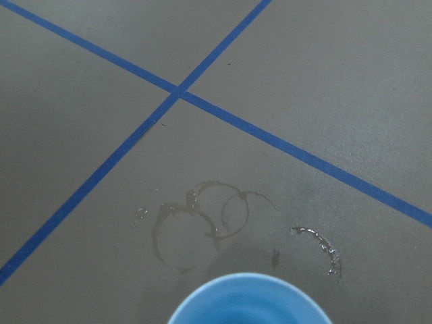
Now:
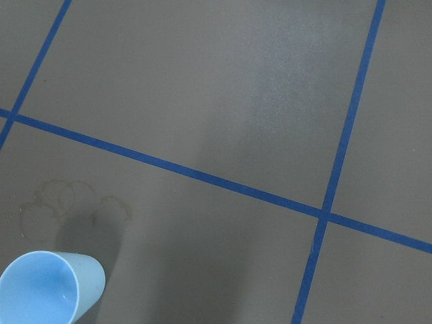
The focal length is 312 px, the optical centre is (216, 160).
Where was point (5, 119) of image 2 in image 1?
[168, 94]
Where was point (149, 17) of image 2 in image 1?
[368, 30]
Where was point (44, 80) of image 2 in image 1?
[228, 64]
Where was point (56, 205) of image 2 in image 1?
[217, 219]
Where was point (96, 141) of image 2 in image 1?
[290, 147]
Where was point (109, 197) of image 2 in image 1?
[302, 229]
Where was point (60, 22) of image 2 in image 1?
[257, 14]
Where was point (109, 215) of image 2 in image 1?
[300, 257]
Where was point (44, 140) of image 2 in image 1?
[216, 129]
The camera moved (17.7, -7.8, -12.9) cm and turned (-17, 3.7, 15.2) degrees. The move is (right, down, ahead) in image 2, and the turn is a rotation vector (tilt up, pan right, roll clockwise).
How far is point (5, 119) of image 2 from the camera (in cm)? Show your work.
Match in image 1: (168, 94)
Lens distortion: small
With the camera's turn undone = (168, 94) rotated by (17, -3.7, -15.2) degrees = (110, 7)
Disparity in y = 7 - 119 = -112 px
Pixels from centre = 7 - 160 = -153 px
Depth = (focal length * move down - pixels from centre * move ahead) / disparity = (312 * (-7.8) - (-153) * (-12.9)) / (-112) = (-2433.6 - 1973.7) / (-112) = -4407.3 / (-112) = 39.4 cm
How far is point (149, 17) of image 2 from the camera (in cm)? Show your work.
Match in image 1: (368, 30)
Lens distortion: small
With the camera's turn undone = (368, 30) rotated by (17, -3.7, -15.2) degrees = (314, -134)
Disparity in x = 314 - 149 = 165 px
Pixels from centre = 314 - 216 = 98 px
Depth = (focal length * move right - pixels from centre * move ahead) / disparity = (312 * 17.7 - 98 * (-12.9)) / 165 = (5522.4 - (-1264.2)) / 165 = 6786.6 / 165 = 41.1 cm
